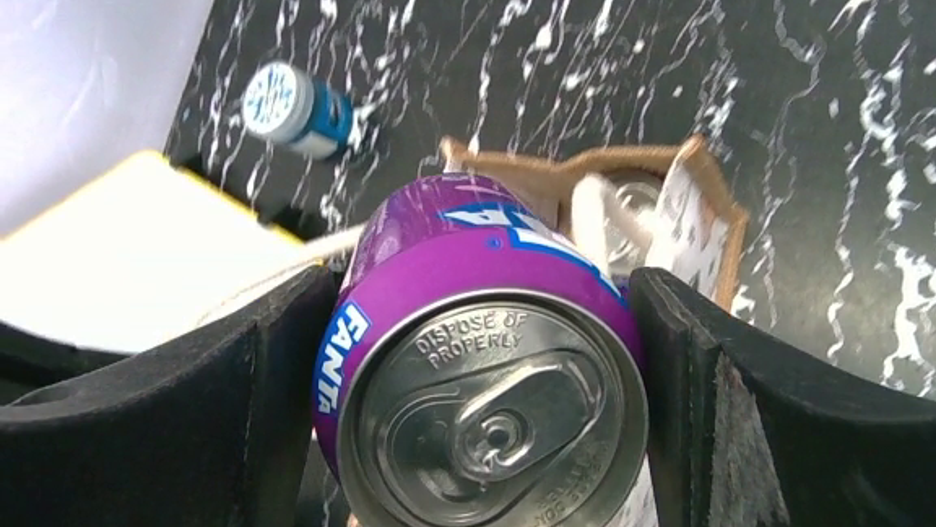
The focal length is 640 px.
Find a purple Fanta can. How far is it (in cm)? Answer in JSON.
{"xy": [481, 397], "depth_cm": 10.5}
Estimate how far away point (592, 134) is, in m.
0.47
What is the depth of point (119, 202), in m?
0.60
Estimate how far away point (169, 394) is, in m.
0.08
